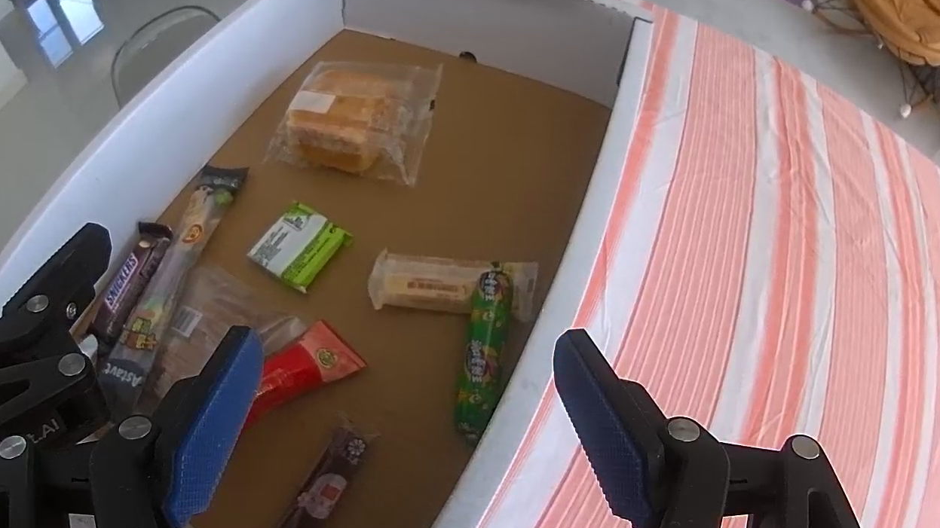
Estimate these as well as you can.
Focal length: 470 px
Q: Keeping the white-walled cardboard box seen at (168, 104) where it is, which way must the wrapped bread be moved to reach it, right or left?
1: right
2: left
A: 2: left
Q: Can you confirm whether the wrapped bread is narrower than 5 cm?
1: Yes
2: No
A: 2: No
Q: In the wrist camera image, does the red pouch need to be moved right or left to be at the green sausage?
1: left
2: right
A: 2: right
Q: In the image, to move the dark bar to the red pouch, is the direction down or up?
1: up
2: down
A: 1: up
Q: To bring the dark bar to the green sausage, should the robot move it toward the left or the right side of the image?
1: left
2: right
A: 2: right
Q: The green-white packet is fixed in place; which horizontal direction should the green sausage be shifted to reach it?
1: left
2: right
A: 1: left
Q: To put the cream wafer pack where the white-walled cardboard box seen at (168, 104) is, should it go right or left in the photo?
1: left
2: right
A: 1: left
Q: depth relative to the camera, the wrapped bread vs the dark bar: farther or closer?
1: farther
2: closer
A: 1: farther
